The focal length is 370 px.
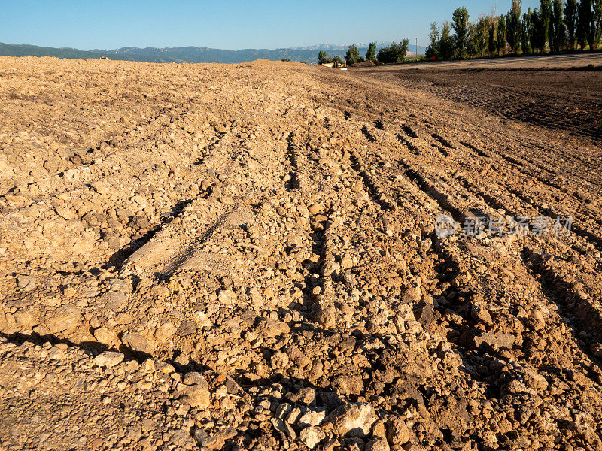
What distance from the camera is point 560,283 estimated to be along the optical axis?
12.3 ft

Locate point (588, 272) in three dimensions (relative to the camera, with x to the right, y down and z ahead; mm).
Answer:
(3082, 505, 3938)

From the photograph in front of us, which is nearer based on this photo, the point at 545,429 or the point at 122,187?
the point at 545,429

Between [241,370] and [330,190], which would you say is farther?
[330,190]

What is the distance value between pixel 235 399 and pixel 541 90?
694 inches

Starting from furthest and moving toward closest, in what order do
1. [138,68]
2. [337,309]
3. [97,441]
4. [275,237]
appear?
1. [138,68]
2. [275,237]
3. [337,309]
4. [97,441]

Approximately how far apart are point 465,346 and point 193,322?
7.45 feet

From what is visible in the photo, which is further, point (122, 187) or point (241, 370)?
point (122, 187)

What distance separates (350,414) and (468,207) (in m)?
3.86

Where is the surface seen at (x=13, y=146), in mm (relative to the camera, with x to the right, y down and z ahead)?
(-3464, -956, 4414)

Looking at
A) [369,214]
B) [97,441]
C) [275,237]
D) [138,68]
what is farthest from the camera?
[138,68]

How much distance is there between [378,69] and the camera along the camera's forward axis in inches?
1407

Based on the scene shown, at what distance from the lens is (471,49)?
44062mm

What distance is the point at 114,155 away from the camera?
4.89 metres

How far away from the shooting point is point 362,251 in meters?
4.02

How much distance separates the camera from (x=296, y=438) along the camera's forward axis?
2037 millimetres

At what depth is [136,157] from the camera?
4965 millimetres

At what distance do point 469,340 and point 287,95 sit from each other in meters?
8.20

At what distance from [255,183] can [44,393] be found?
11.7 ft

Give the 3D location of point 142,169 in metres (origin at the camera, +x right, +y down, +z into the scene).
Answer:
(-2.05, -0.73, 4.75)

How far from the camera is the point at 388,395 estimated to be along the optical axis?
8.04 ft

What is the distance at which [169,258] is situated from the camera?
3355 mm

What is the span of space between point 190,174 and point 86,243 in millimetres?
1873
